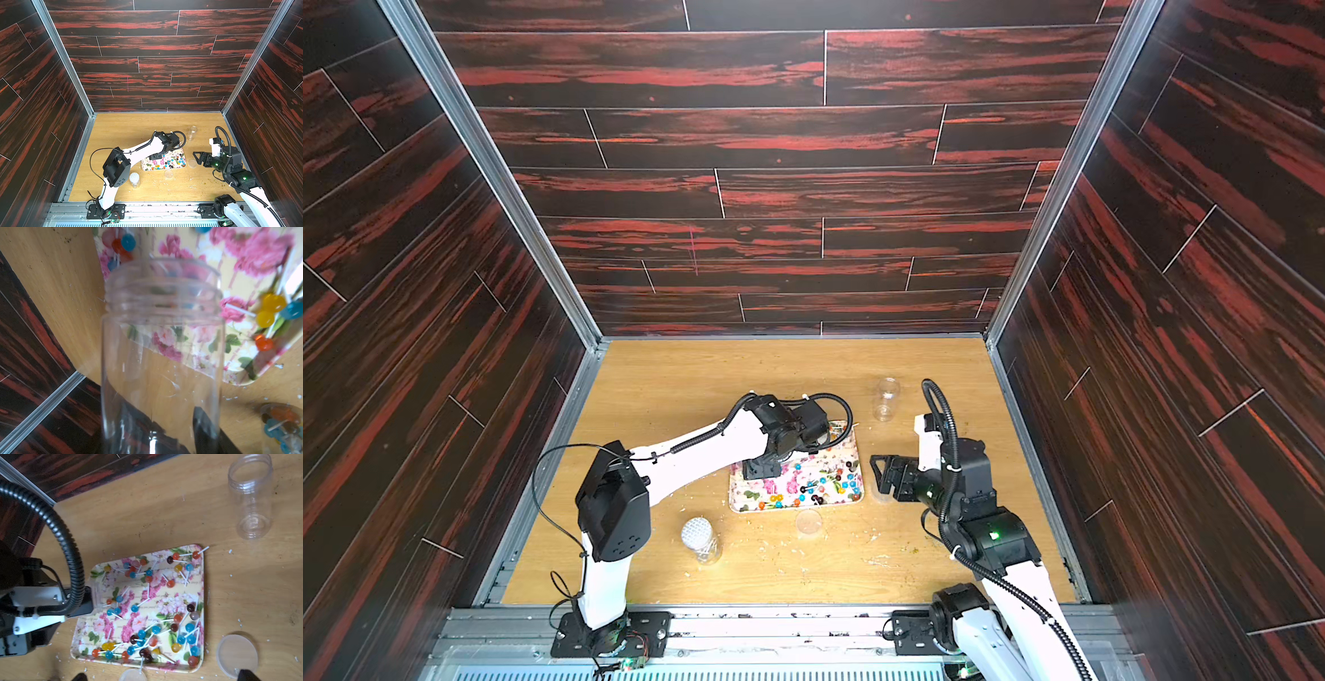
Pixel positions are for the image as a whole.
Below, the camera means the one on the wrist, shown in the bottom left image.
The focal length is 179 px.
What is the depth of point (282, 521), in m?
0.300
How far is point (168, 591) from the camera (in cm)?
34.7
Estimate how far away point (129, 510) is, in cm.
51.9
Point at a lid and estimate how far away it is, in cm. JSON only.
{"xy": [237, 655], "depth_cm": 25.3}
